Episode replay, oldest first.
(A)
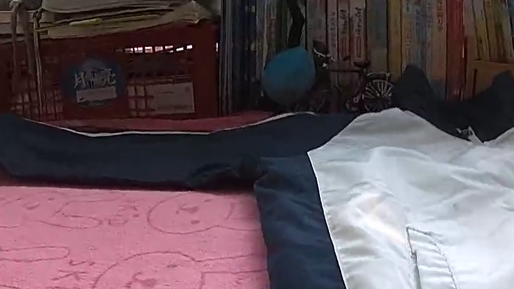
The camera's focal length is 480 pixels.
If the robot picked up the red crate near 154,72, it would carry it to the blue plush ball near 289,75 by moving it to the right in the frame.
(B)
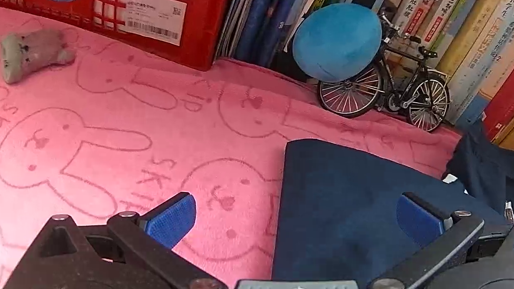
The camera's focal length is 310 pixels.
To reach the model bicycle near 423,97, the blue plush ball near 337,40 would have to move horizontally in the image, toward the right.
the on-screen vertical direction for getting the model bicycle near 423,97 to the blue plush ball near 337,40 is up
